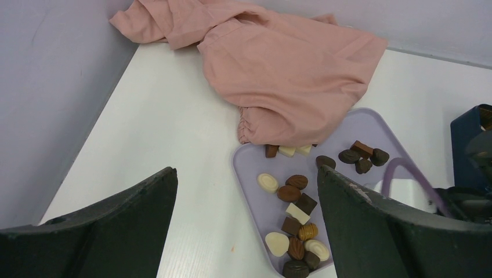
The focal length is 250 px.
gripper lateral delta to the pink cloth seen at (289,63) = Right: 8 centimetres
fingertips → the lilac tray seen at (364,127) = 40 centimetres
the chocolate seen at (349,156) depth estimate = 43 centimetres
